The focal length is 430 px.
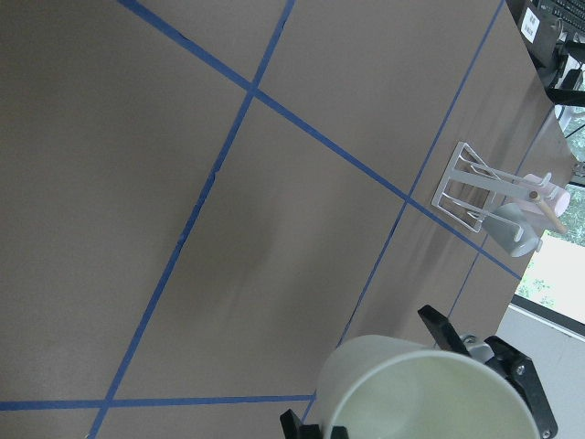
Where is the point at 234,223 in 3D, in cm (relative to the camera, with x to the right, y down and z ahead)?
(-7.2, 0.2, 52.6)

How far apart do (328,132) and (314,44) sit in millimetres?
115

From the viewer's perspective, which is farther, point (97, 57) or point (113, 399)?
point (113, 399)

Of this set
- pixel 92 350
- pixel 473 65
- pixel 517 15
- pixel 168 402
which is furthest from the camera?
pixel 517 15

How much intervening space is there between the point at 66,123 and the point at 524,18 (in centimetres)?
93.3

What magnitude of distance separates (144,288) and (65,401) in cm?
14.2

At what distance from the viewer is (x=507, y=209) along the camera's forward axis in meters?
0.808

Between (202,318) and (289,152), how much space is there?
0.239 m

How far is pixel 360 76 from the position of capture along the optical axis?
587 millimetres

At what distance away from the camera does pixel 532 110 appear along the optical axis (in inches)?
38.81

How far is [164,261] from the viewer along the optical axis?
47.8 cm

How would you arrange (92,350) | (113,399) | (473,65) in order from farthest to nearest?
(473,65) → (113,399) → (92,350)

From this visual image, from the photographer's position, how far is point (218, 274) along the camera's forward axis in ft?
1.751

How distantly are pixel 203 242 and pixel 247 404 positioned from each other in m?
0.297

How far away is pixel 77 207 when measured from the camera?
398 mm

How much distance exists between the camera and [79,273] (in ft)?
1.373

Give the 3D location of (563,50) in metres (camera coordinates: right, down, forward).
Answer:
(0.708, -0.448, 1.106)

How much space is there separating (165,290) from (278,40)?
313 millimetres

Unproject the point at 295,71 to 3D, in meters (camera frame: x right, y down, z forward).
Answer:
(0.003, -0.181, 0.512)

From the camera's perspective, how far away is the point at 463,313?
3.628ft

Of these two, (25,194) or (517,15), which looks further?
(517,15)

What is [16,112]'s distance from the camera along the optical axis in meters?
0.344
